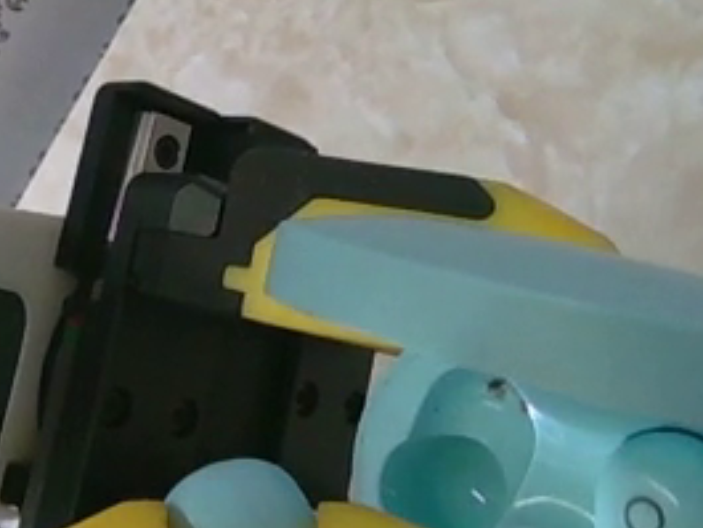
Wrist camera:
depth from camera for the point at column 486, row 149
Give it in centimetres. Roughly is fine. About 44 cm.
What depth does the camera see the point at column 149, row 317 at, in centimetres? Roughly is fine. About 17 cm.
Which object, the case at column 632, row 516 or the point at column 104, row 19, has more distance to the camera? The point at column 104, row 19.
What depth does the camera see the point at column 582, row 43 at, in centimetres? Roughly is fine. About 42 cm.
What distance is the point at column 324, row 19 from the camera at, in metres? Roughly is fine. About 0.52 m.
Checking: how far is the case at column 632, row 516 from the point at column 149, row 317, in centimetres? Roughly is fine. About 8 cm.
